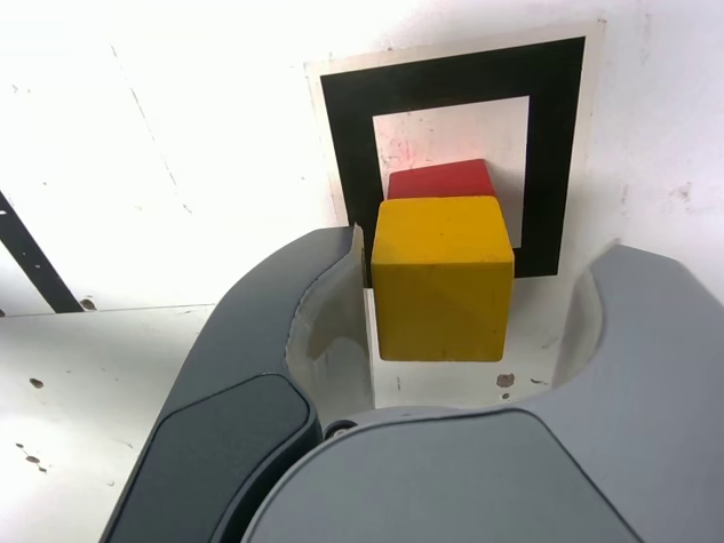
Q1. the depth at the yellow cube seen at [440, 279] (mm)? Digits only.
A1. 123

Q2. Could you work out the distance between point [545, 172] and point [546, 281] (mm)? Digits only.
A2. 60

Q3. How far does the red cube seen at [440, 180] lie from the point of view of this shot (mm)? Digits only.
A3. 181

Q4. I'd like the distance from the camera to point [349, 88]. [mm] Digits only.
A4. 176

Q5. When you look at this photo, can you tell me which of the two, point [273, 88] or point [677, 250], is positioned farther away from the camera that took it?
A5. point [677, 250]

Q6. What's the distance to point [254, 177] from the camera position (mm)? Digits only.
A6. 202

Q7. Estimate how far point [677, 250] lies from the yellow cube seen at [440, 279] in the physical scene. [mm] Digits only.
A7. 150

